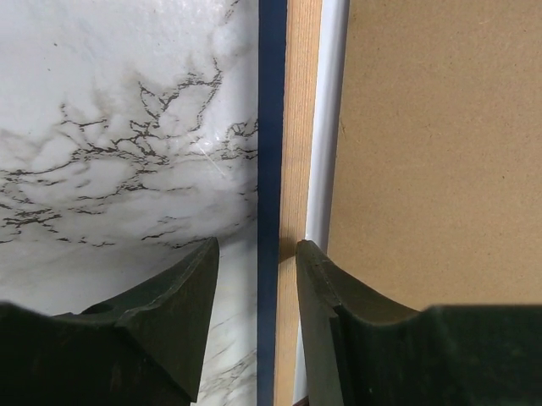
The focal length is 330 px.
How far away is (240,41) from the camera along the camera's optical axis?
124 mm

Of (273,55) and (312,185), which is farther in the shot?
(312,185)

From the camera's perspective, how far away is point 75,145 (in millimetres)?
108

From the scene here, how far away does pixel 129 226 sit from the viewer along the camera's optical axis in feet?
0.42

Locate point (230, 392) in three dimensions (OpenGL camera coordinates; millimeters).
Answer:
(-26, -113, -201)

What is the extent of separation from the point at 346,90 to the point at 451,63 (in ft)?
0.15

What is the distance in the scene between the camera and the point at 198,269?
106 mm

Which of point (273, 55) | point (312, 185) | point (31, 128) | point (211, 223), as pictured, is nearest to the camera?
point (31, 128)

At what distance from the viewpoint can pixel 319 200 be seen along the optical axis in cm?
17.5

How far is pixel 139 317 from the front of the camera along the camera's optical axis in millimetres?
65

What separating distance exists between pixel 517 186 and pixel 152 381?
19.1cm

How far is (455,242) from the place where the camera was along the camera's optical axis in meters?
0.19

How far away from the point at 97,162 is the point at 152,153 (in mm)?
18

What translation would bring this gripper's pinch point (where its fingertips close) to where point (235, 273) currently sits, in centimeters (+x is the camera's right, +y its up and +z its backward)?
(-1.3, -1.5, -1.7)

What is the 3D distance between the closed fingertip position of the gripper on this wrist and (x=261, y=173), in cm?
3.4

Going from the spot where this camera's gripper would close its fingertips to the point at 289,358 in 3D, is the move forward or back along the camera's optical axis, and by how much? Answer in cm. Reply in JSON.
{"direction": "forward", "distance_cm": 3.7}

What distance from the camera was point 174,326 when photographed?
7.7 centimetres

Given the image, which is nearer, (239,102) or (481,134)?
(239,102)

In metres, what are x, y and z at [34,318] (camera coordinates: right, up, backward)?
(-0.025, -0.012, -0.035)

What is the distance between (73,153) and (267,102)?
73mm

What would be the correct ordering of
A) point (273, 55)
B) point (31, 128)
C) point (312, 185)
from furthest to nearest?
point (312, 185)
point (273, 55)
point (31, 128)

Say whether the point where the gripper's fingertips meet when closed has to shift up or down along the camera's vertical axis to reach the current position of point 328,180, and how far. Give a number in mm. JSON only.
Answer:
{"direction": "up", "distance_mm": 32}

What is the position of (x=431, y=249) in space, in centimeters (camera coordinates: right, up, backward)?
(9.1, -2.5, -18.9)

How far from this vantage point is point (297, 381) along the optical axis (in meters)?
0.22

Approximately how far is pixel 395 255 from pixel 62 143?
0.17 metres

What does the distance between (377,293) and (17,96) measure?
116mm
